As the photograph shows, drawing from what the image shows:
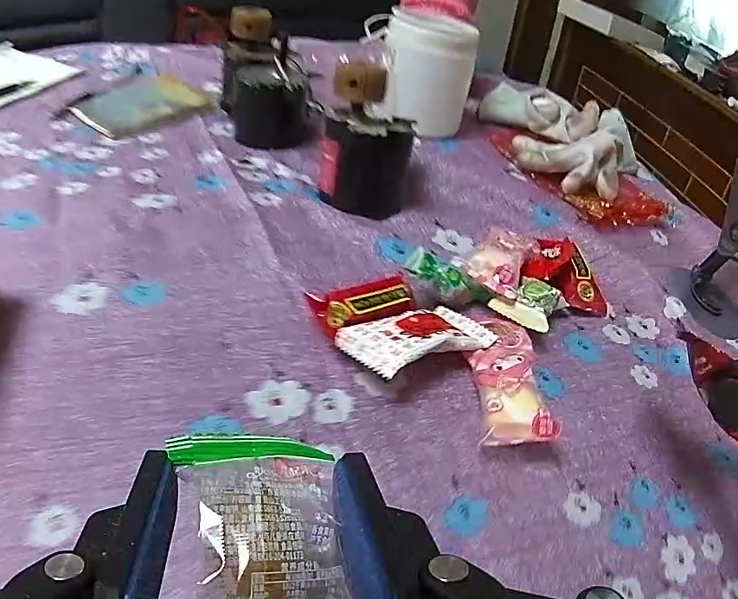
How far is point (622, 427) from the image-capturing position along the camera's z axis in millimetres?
254

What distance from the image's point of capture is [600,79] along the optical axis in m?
1.205

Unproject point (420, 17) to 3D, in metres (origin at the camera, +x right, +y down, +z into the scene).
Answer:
(0.057, -0.250, 0.428)

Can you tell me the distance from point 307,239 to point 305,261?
0.020m

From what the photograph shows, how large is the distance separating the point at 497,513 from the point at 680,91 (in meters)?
1.120

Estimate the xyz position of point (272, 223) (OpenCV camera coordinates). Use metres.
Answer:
(-0.057, -0.045, 0.310)

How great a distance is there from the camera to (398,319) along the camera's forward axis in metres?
0.245

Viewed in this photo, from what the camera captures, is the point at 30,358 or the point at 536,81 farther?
the point at 536,81

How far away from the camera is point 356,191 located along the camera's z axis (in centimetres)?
32.6

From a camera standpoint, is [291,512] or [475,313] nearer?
[291,512]

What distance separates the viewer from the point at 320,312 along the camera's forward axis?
24.8cm

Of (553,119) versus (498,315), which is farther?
(553,119)

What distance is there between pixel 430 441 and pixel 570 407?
3.35 inches

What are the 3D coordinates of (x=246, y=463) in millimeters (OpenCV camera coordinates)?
(-29, 40, 121)

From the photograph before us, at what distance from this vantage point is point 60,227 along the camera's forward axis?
271 millimetres

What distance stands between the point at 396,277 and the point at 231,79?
0.258 meters

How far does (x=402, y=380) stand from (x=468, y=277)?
7.3cm

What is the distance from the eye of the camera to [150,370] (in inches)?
8.46

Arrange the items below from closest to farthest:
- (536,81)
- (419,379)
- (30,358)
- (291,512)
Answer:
1. (291,512)
2. (30,358)
3. (419,379)
4. (536,81)

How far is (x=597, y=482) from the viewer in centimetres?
22.4

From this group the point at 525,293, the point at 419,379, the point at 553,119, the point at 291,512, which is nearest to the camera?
the point at 291,512

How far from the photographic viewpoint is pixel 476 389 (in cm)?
25.1

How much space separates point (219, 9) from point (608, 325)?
4.274 ft
